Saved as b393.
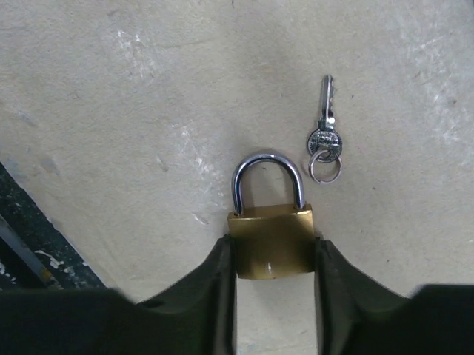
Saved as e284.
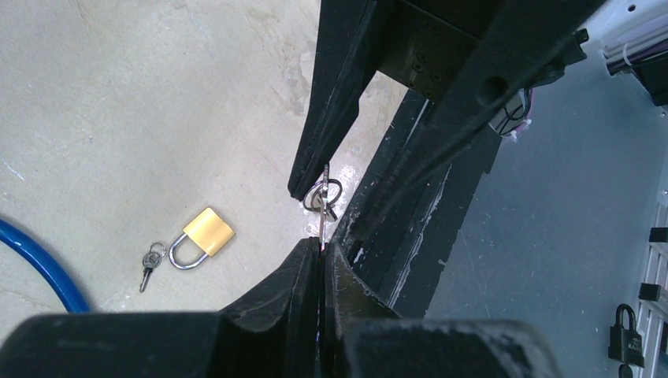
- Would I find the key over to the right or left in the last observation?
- left
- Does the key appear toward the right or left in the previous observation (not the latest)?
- right
